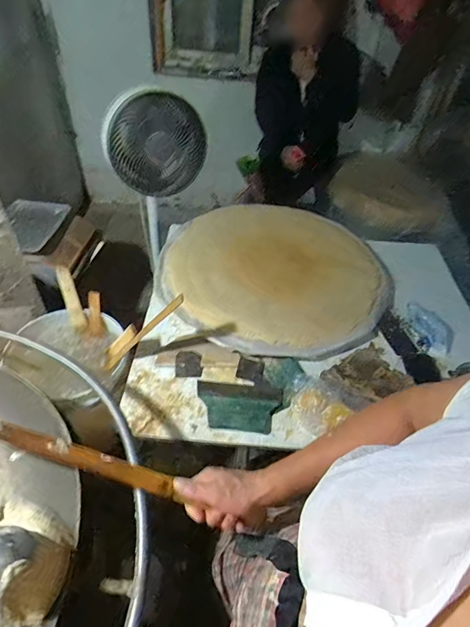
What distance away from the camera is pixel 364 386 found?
2.883ft

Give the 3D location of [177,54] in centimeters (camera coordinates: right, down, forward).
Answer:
(-33.4, -150.5, 222.6)

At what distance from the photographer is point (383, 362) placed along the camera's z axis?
0.986m

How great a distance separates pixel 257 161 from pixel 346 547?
2.260 metres

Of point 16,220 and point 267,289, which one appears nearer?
point 267,289

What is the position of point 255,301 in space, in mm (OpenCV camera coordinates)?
(55, -33, 1049)

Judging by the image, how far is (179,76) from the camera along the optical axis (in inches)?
93.08

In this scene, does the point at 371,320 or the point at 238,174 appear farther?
the point at 238,174

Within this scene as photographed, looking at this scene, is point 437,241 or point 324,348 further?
point 437,241

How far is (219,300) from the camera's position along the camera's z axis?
1047 mm

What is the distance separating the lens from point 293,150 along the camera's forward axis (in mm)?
1685

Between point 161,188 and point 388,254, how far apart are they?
77.6cm

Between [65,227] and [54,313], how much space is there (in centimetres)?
67.1

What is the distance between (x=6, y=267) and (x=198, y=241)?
0.538 m

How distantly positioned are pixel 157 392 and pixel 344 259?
0.734 meters

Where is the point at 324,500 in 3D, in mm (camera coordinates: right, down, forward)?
(71, 149, 304)

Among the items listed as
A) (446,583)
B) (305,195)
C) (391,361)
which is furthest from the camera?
(305,195)

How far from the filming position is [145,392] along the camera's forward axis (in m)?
0.881

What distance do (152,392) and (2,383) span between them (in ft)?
0.997

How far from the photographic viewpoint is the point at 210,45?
234.5 cm

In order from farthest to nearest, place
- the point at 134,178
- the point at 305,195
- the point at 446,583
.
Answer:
the point at 305,195
the point at 134,178
the point at 446,583

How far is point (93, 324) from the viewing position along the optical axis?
101.4 centimetres

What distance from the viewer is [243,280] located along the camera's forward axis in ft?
3.426
